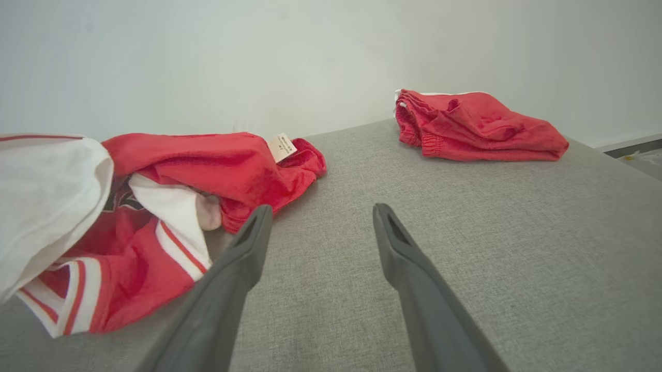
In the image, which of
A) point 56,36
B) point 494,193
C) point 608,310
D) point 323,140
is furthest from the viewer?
point 56,36

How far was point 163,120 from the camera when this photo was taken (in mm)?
537

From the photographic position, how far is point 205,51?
0.480 meters

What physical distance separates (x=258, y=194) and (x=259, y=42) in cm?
40.7

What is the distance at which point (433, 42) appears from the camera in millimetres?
519

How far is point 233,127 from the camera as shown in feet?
1.852

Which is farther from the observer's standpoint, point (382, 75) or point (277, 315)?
point (382, 75)

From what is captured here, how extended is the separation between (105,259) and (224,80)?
1.477 ft

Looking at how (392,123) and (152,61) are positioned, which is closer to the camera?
(392,123)

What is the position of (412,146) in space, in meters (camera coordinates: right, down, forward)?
(0.105, -0.074, 0.324)

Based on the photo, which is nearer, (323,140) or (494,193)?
(494,193)

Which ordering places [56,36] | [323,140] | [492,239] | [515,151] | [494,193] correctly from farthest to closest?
1. [56,36]
2. [323,140]
3. [515,151]
4. [494,193]
5. [492,239]

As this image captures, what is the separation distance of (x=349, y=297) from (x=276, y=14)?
52.1 centimetres

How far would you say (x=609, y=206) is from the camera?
0.202m

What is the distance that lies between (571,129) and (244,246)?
0.923m

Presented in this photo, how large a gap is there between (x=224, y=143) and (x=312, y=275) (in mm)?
140

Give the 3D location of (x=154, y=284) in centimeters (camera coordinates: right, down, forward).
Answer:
(-12.6, 5.8, 17.7)

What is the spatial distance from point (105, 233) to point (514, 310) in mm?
306

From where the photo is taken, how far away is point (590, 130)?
0.672 meters

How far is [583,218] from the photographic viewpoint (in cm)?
19.6

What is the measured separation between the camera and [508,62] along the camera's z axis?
55.3cm

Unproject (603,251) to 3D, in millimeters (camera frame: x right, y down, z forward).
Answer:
(195, 34, 170)

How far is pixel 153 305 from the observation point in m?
0.167
